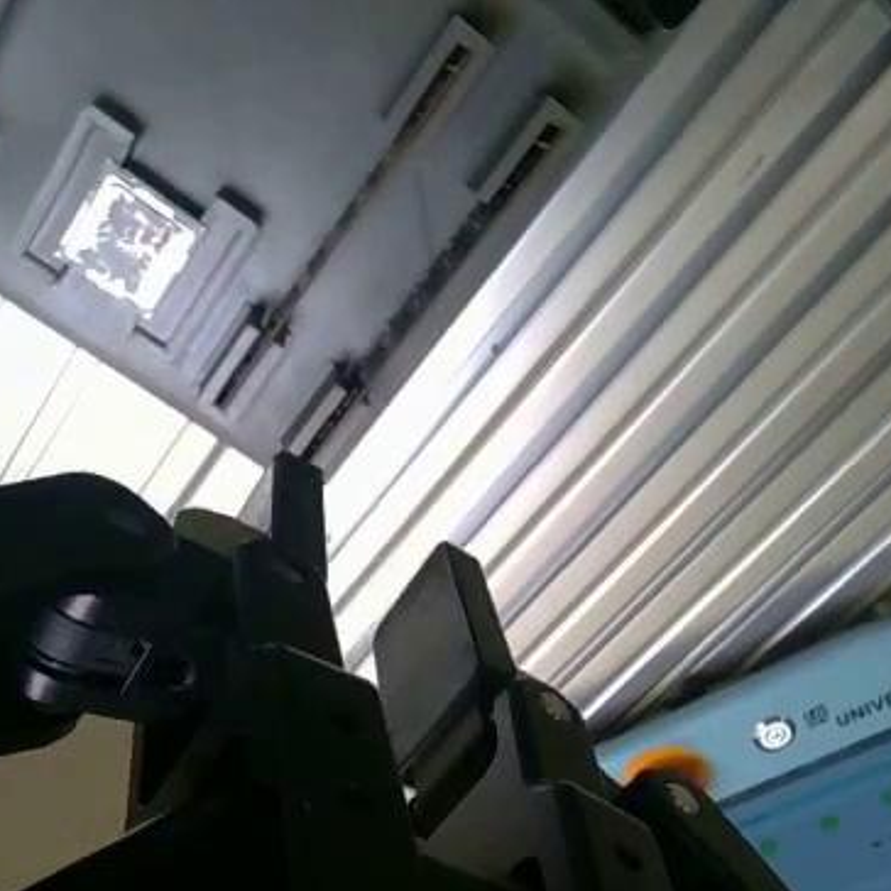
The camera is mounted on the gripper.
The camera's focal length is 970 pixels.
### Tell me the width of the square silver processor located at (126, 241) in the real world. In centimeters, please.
roughly 3.8 cm

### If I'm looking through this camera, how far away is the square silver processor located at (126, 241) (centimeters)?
roughly 31.7 cm

